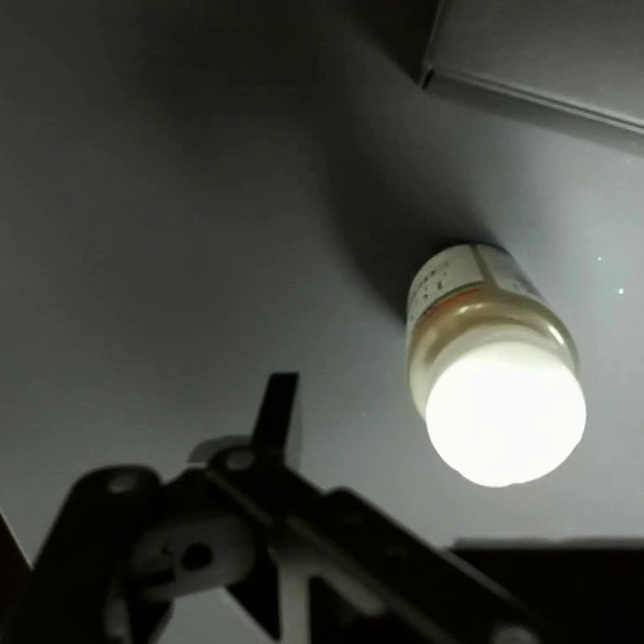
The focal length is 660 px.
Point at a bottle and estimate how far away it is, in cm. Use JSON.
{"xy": [492, 356], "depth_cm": 16.4}
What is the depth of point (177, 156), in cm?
25.8
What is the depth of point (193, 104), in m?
0.252
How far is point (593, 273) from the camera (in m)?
0.261
